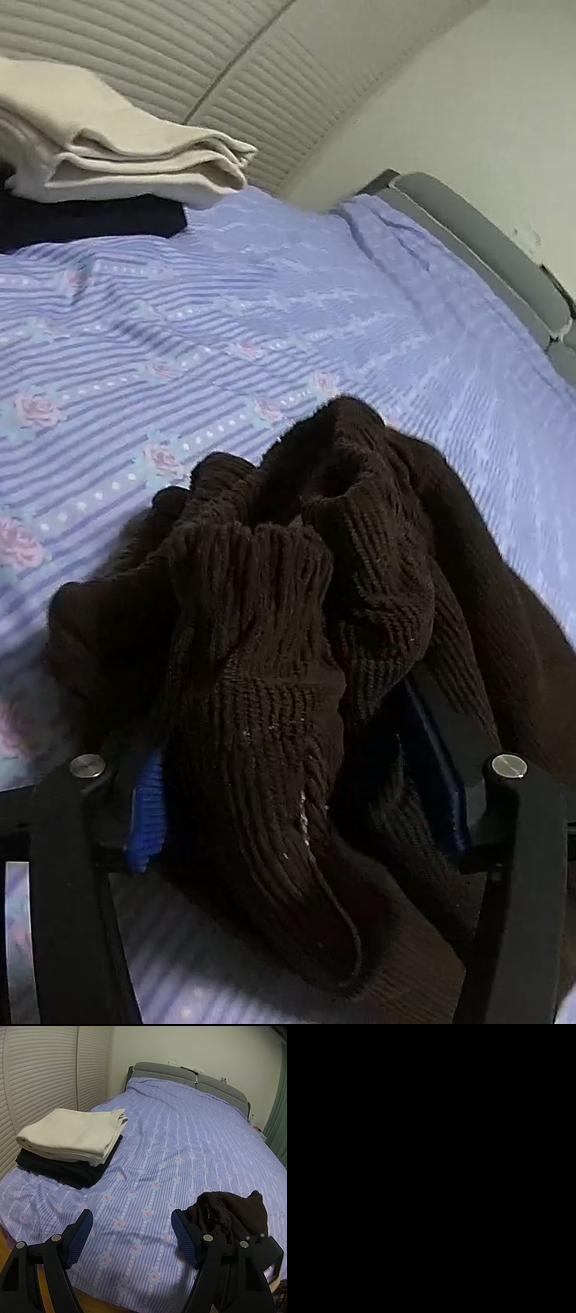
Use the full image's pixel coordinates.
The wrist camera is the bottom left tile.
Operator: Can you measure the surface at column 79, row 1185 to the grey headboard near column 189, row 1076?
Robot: roughly 197.8 centimeters
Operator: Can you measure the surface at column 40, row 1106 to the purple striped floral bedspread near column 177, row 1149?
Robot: roughly 118.1 centimeters
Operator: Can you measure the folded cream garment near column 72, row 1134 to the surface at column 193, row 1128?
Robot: roughly 57.4 centimeters
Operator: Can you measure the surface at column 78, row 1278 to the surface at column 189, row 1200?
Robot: roughly 31.5 centimeters
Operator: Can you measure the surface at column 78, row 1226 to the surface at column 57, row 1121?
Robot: roughly 44.0 centimeters
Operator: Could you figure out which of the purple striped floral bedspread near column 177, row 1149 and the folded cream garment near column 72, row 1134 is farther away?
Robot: Looks like the purple striped floral bedspread.
